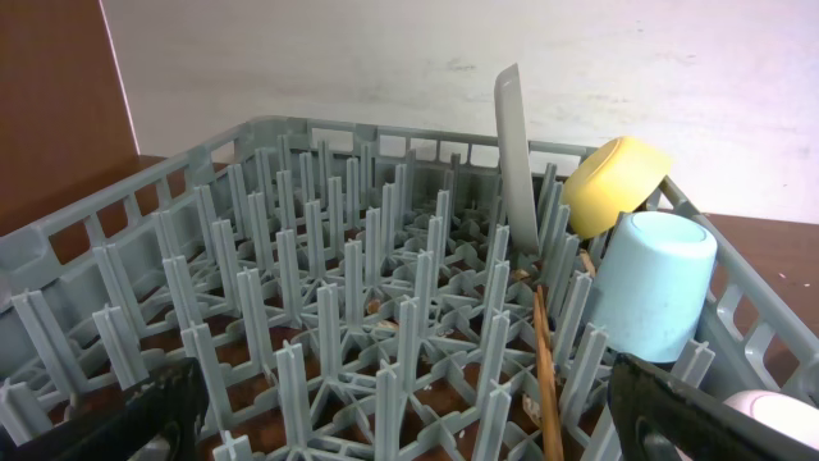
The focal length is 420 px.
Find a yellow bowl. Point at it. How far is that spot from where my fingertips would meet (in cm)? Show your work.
Where the fingertips would meet: pixel (406, 378), depth ≈ 9.5 cm
Yellow bowl: pixel (616, 179), depth ≈ 39.5 cm
Forward = object depth - fingertip depth = 39.5 - 9.5 = 30.0 cm
Right of the fingertips ≈ 19.7 cm
Down from the fingertips ≈ -8.3 cm
Straight-line distance = sqrt(forward^2 + right^2 + down^2) = sqrt(30.0^2 + 19.7^2 + (-8.3)^2) = 36.8 cm
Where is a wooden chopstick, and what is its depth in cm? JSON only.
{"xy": [550, 424], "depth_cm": 25.3}
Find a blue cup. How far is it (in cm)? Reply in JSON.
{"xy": [649, 287], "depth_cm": 26.3}
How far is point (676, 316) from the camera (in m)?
0.261
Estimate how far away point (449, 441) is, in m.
0.246
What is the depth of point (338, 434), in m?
0.253
